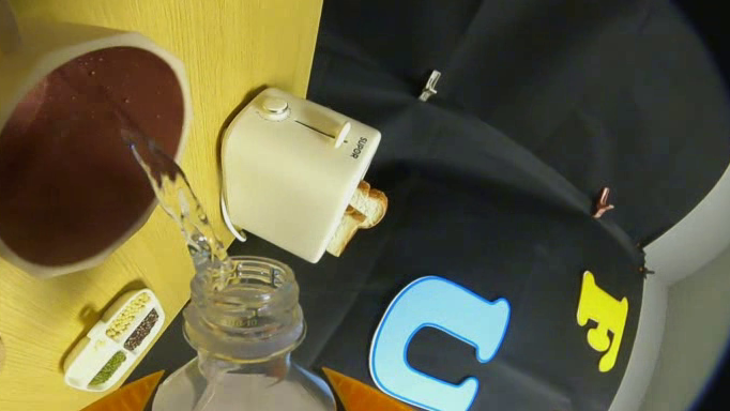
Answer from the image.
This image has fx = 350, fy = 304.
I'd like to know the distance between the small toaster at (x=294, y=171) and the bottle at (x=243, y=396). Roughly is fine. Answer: ~30 centimetres
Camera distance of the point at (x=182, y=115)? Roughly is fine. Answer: ~10 centimetres
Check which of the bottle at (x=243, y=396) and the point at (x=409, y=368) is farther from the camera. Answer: the point at (x=409, y=368)
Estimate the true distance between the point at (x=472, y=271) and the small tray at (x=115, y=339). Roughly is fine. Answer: ~71 centimetres
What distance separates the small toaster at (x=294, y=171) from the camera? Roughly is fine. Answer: ~36 centimetres
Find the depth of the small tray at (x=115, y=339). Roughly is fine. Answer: ~28 centimetres
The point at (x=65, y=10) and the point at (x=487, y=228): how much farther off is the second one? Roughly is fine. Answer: ~75 centimetres
